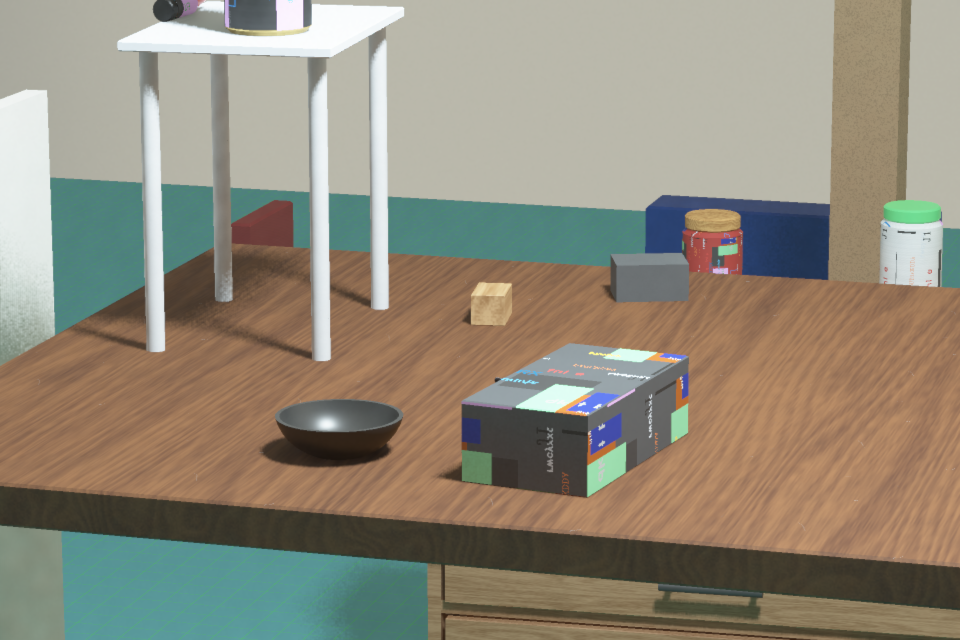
Query: Is the surface at column 131, row 564 located more distant from the camera compared to the surface at column 184, row 293? Format: JSON
Result: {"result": true}
Query: Guess how far the block at pixel column 491, row 304 is from the lens. Use meters. Format: JSON
Result: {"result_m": 2.63}
Query: Distance of the block at pixel column 491, row 304 relative to the box at pixel column 574, row 419 (meters)? Format: JSON
Result: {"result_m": 0.48}
